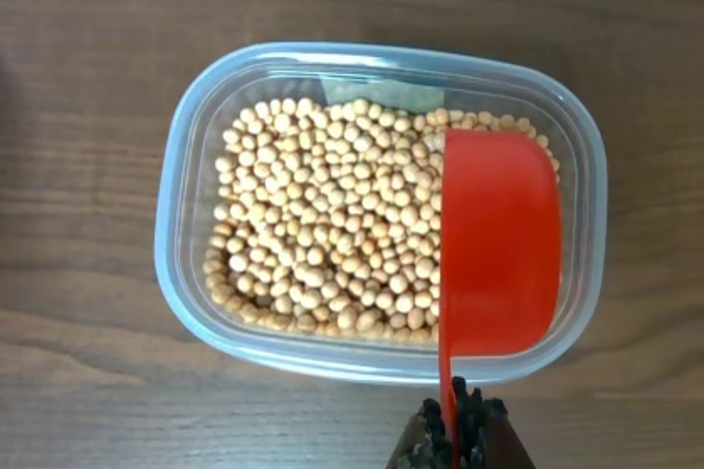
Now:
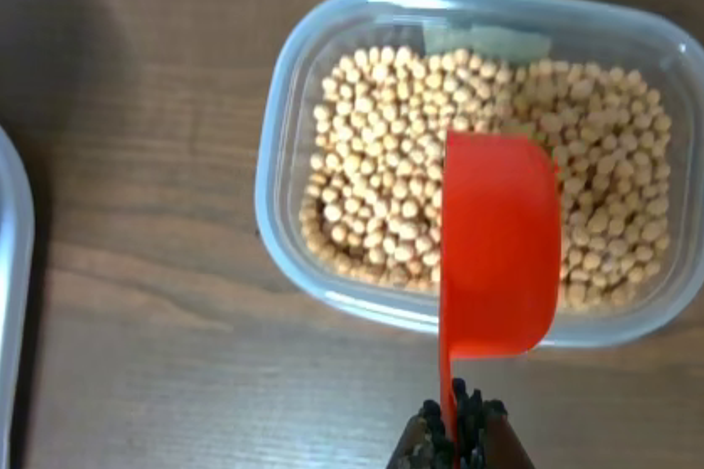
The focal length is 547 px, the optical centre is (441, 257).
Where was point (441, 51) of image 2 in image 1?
[341, 102]
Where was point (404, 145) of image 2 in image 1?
[307, 194]
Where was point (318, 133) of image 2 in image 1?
[221, 184]
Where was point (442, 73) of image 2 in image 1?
[343, 122]
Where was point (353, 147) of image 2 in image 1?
[258, 196]
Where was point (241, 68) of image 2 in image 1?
[145, 117]
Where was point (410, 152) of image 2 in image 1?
[314, 200]
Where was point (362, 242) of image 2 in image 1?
[268, 292]
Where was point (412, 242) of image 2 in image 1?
[318, 289]
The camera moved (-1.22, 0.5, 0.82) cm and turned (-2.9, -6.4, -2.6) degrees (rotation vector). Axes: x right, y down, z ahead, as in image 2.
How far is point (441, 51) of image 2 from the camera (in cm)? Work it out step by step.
In image 1: (341, 102)
Lens distortion: small
Corrected for the turn = (341, 102) rotated by (2.9, 6.4, 2.6) degrees = (410, 71)
Parallax in x = 410 - 441 = -31 px
Pixels from centre = 410 - 441 = -31 px
Depth = (focal length × move right - pixels from centre × move ahead) / parallax = (547 × (-1.22) - (-31) × 0.82) / (-31) = (-667.34 - (-25.42)) / (-31) = -641.92 / (-31) = 20.7 cm
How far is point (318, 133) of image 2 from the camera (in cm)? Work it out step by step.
In image 1: (221, 184)
Lens distortion: small
Corrected for the turn = (221, 184) rotated by (2.9, 6.4, 2.6) degrees = (292, 151)
Parallax in x = 292 - 318 = -26 px
Pixels from centre = 292 - 441 = -149 px
Depth = (focal length × move right - pixels from centre × move ahead) / parallax = (547 × (-1.22) - (-149) × 0.82) / (-26) = (-667.34 - (-122.18)) / (-26) = -545.16 / (-26) = 21.0 cm
